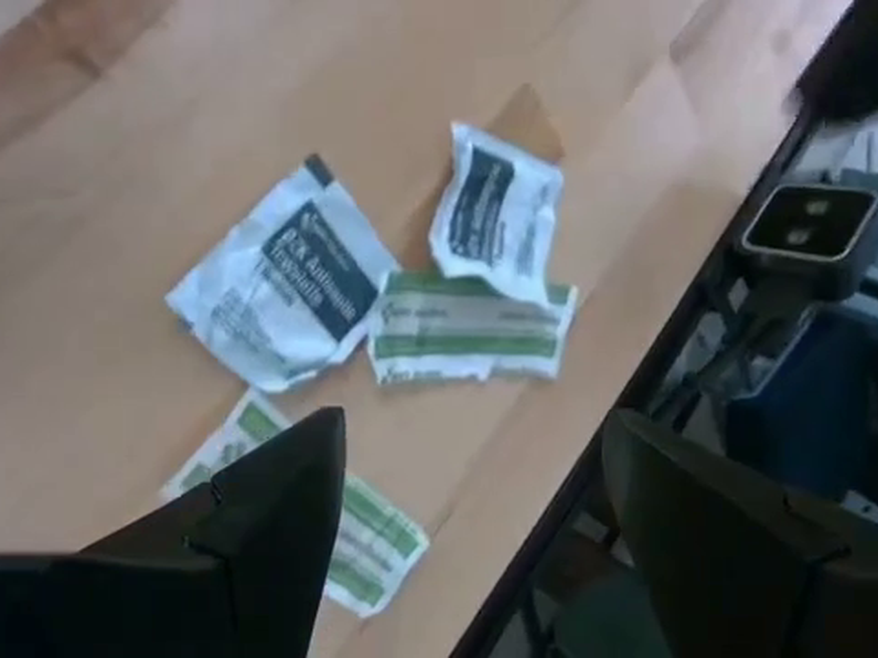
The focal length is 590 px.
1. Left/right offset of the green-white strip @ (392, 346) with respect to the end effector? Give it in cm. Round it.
About 2cm left.
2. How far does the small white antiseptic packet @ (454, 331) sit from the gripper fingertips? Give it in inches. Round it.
Close to 3in.
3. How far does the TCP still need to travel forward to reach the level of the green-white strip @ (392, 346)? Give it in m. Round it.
Close to 0.07m.
